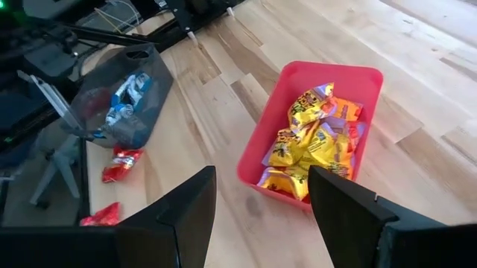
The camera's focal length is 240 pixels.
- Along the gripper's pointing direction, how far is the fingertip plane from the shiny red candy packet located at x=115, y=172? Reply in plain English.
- I'd say 26.7 centimetres.
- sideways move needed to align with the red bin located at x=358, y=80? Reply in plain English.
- Approximately 13.8 centimetres right.
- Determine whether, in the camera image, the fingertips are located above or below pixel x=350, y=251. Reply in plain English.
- The fingertips appear above pixel x=350, y=251 in the camera image.
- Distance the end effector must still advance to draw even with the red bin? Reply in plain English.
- 21.8 centimetres in the pointing direction.
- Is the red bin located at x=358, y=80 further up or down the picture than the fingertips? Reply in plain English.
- The red bin located at x=358, y=80 is further up in the picture.
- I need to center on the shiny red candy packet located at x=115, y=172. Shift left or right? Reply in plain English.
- I'd say left.
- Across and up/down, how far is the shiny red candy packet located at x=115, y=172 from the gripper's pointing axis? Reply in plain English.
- It's 23.2 centimetres left and 15.1 centimetres down in the gripper's frame.
